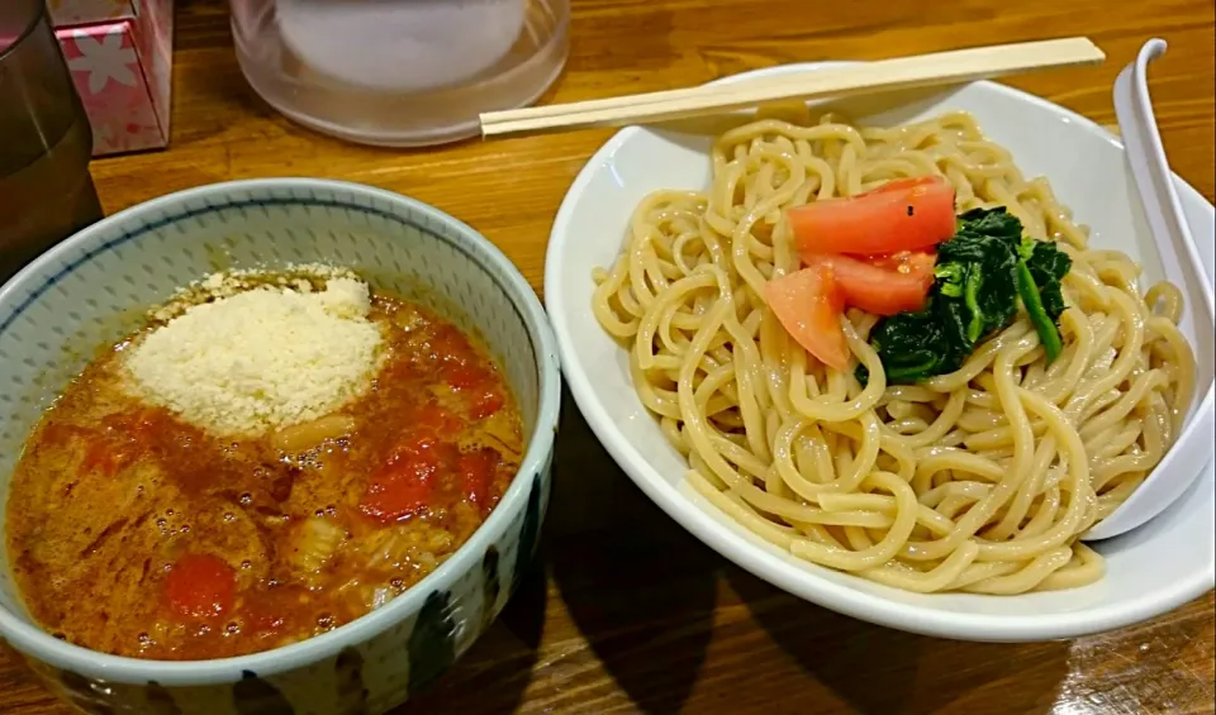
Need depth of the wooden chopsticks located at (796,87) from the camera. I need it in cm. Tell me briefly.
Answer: Maybe 48.4 cm.
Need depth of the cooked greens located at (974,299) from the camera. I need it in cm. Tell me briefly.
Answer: Maybe 40.8 cm.
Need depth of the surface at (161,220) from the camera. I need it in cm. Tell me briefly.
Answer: Maybe 40.1 cm.
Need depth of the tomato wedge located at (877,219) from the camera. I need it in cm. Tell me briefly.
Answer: Maybe 41.4 cm.
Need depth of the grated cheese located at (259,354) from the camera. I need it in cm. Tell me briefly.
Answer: Maybe 39.5 cm.
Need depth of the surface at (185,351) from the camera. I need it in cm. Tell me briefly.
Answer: Maybe 39.8 cm.
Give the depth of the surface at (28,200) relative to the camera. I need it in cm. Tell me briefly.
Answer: The surface at (28,200) sits about 45.2 cm away.
